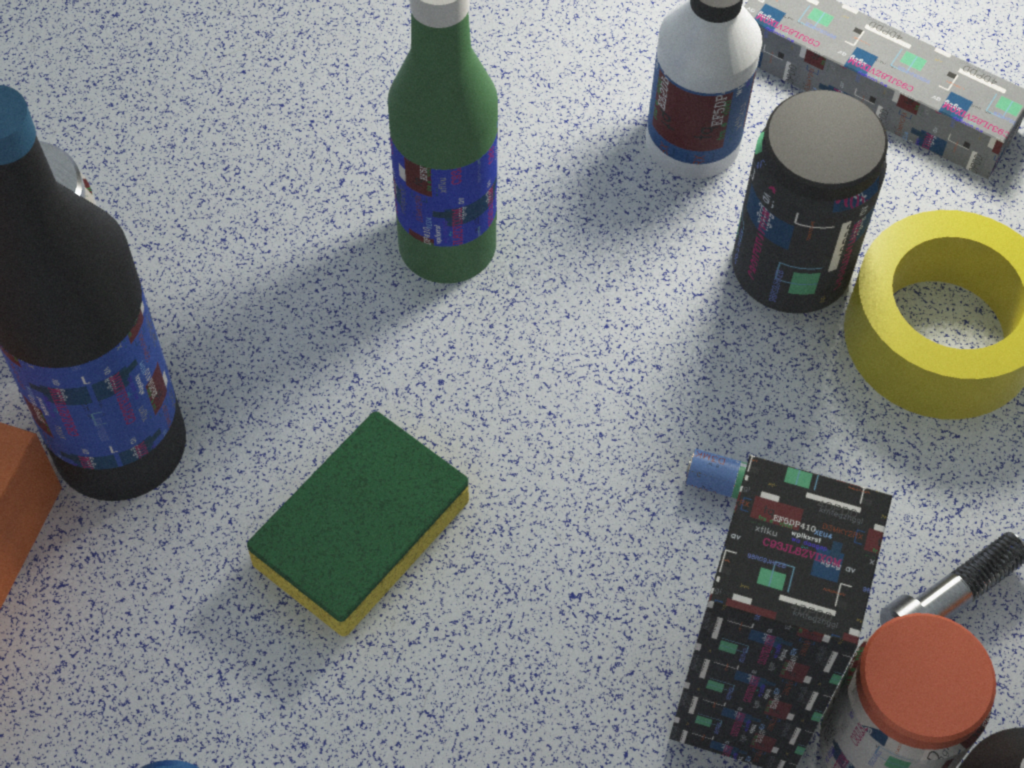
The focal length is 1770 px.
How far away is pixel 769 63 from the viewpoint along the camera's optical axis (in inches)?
44.91

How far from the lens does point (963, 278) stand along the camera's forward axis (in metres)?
1.063

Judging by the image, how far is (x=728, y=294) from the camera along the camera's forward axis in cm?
106.6

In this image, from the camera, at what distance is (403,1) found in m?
1.175

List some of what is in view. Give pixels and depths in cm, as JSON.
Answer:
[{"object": "bottle", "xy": [444, 147], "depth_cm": 94.9}]

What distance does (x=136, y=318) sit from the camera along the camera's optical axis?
87.6 cm

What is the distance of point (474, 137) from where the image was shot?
3.119ft

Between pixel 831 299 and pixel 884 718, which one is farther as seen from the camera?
pixel 831 299

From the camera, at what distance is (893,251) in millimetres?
1025

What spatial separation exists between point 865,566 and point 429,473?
283mm

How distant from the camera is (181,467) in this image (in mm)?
1004

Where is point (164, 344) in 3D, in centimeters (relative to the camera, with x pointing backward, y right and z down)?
(-104.4, -20.5, -2.3)

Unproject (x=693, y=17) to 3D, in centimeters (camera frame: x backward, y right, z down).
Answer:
(-101.1, 10.4, -20.9)

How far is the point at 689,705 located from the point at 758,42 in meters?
0.393

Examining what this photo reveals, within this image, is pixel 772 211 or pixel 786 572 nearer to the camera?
pixel 786 572

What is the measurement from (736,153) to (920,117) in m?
0.115

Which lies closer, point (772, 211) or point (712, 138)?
point (772, 211)

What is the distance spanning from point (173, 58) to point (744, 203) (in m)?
0.391
